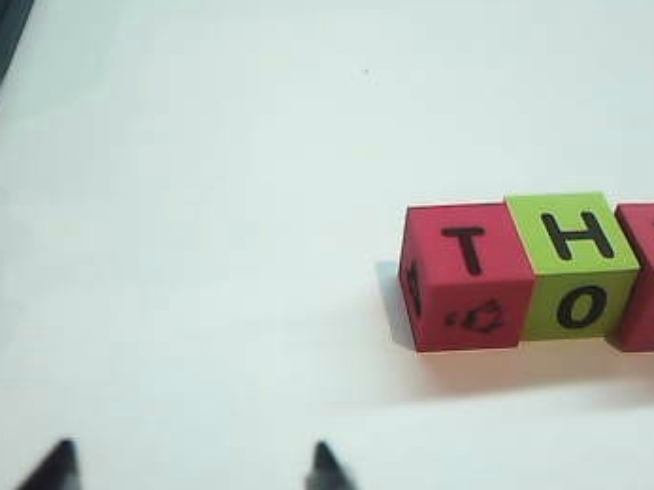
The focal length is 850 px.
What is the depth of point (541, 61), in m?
0.606
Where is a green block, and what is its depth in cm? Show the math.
Pixel: (581, 253)
Edge pixels: (566, 194), (586, 336)
Apparent size = sqrt((586 - 566)^2 + (336 - 194)^2) = 143 px
True size: about 6.9 cm
Depth = focal length * true size / apparent size = 850 * 6.9 / 143 = 41.0 cm
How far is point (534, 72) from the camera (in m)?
0.596
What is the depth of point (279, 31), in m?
0.640
